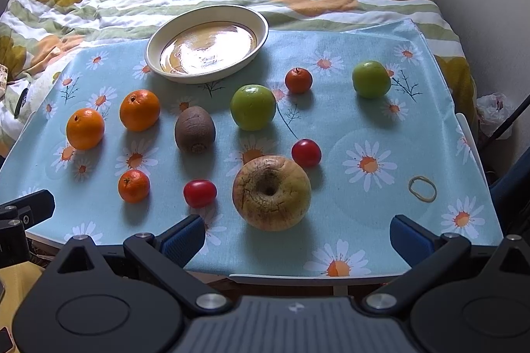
If you pan a magnifier downward starting at the photo's top edge, which of the big yellowish wrinkled apple near (271,192) or the brown kiwi does it pass over first? the brown kiwi
If the camera faces along -z, as in OpenGL, which would have the larger z coordinate, the big yellowish wrinkled apple near (271,192) or the small mandarin near (298,80)? the big yellowish wrinkled apple
Suppose the image is mirrored so that its top and bottom trade places. Is the daisy-print blue cloth near (369,128) then on the right or left side? right
Rotating the image by a half turn, which half holds the daisy-print blue cloth near (369,128), right or left? left
Suppose the red cherry tomato near (306,153) and the brown kiwi swapped positions. From the camera's view, which side of the red cherry tomato near (306,153) would the brown kiwi sit on, right or left? right
